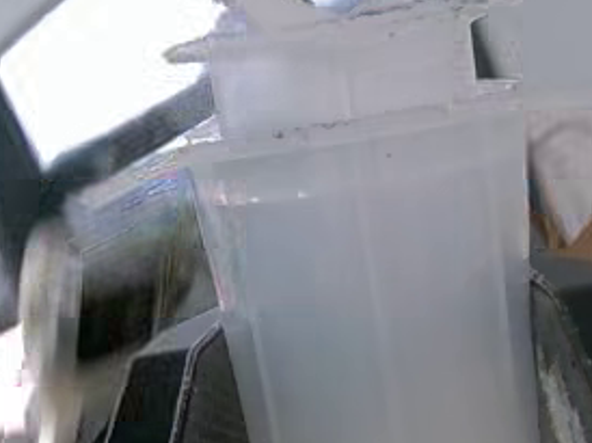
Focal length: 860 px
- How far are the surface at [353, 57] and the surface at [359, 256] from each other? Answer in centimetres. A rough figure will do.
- 2 cm
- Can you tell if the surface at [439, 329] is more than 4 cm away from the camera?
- yes
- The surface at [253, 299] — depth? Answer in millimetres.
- 87 mm
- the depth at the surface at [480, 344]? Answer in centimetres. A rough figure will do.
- 8 cm
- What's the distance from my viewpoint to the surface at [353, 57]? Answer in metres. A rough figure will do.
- 0.08 m
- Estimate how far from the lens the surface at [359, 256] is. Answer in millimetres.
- 81 mm
